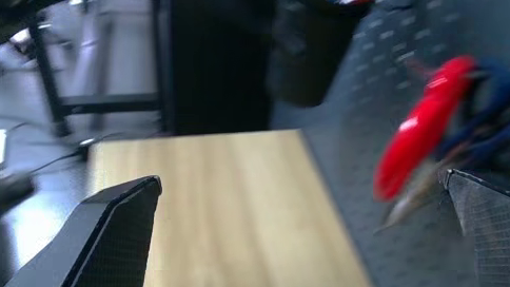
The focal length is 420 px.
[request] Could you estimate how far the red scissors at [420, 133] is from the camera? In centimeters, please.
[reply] 20.2
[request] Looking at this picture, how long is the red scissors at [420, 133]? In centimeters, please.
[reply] 8.6
